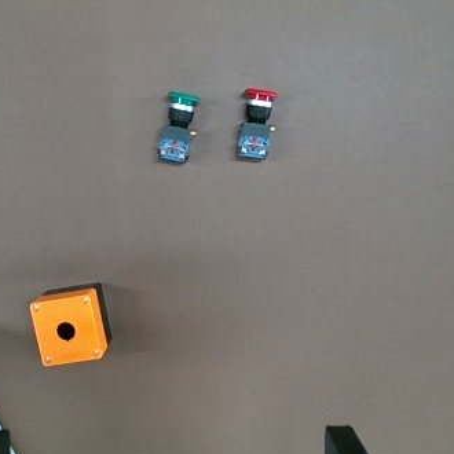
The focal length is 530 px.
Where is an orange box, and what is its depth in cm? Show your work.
Pixel: (70, 322)
Edges: (63, 289), (78, 360)
Size in pixels = √((78 − 63)² + (360 − 289)²) = 73 px
Physical size ≈ 8.5 cm
Distance from the camera = focal length × physical size / size in pixels = 530 × 8.5 / 73 = 61.7 cm
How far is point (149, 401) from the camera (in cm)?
69.5
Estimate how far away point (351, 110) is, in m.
0.626
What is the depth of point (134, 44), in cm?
62.0
